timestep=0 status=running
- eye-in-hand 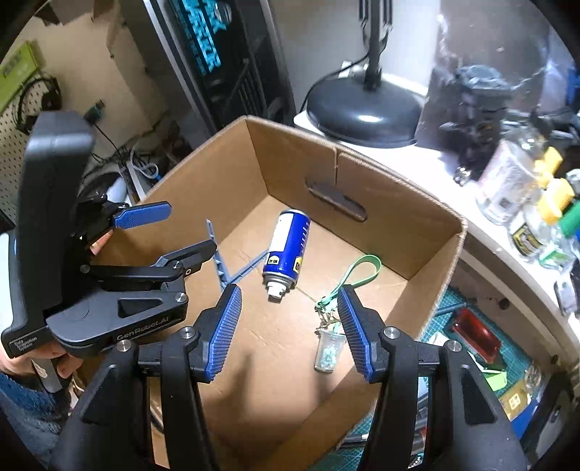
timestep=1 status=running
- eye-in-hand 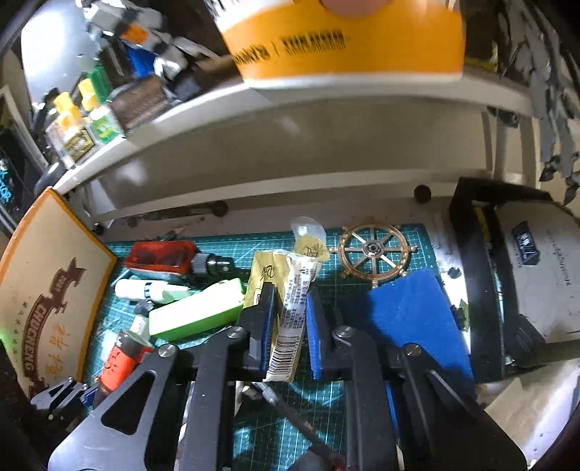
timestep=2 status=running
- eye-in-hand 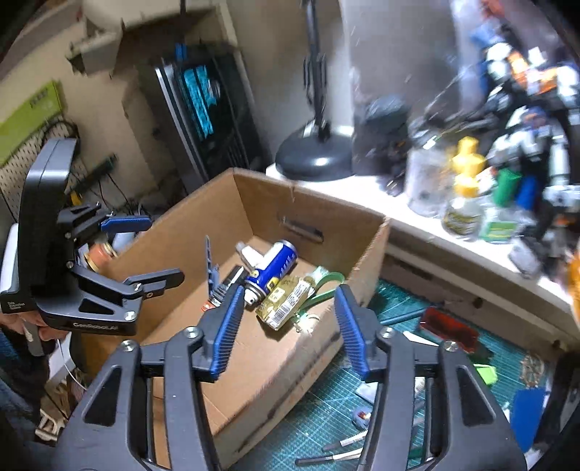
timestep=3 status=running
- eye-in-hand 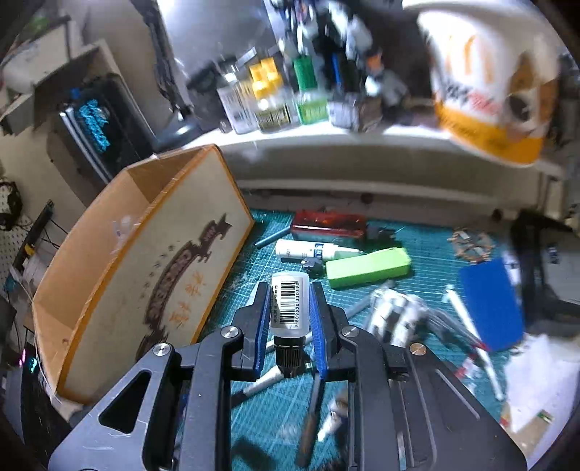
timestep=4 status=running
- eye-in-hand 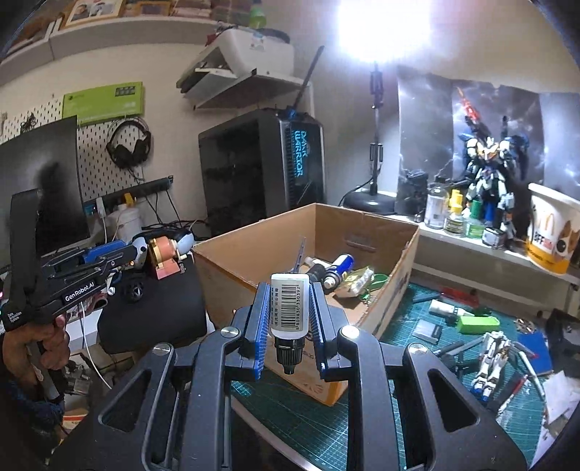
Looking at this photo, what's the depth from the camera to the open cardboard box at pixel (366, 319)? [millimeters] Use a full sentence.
The range from the camera to the open cardboard box at pixel (366, 319) is 187 millimeters.
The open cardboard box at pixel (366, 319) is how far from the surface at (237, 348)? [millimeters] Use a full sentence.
In the real scene, the surface at (237, 348) and the open cardboard box at pixel (366, 319) are separated by 149 millimeters, point to point.
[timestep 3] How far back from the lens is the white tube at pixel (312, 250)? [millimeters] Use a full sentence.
Relative to the camera, the white tube at pixel (312, 250) sits at a depth of 283 millimeters.
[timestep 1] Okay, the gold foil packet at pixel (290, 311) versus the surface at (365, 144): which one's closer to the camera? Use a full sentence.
In the comparison between the gold foil packet at pixel (290, 311) and the surface at (365, 144), the closer to the camera is the gold foil packet at pixel (290, 311).
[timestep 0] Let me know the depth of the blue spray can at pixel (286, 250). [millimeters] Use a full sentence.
Judging by eye, the blue spray can at pixel (286, 250) is 267 millimeters from the camera.
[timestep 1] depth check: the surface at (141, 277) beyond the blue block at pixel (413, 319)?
yes
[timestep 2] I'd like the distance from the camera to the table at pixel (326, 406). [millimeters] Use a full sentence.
Looking through the camera, the table at pixel (326, 406) is about 210 millimeters away.
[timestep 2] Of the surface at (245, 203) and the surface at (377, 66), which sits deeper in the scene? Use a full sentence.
Given the surface at (245, 203) and the surface at (377, 66), the farther one from the lens is the surface at (245, 203).
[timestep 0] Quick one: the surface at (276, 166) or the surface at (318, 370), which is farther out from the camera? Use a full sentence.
Comparing the surface at (318, 370) with the surface at (276, 166), the object at greater depth is the surface at (276, 166).
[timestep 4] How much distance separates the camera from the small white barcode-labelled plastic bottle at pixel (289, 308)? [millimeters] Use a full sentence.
The small white barcode-labelled plastic bottle at pixel (289, 308) is at a depth of 111 millimeters.
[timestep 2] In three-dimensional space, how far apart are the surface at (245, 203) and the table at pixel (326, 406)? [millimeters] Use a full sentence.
Measured in 3D, the distance from the surface at (245, 203) to the table at pixel (326, 406) is 345 millimeters.
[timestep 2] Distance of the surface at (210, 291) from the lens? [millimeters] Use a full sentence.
The z-distance from the camera to the surface at (210, 291) is 348 millimeters.
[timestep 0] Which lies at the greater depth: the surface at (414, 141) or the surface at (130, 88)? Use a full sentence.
From the camera's viewpoint, the farther of the surface at (414, 141) and the surface at (130, 88) is the surface at (130, 88).
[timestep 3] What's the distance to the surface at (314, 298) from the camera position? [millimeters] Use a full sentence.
Measured from the camera, the surface at (314, 298) is 105 millimeters away.
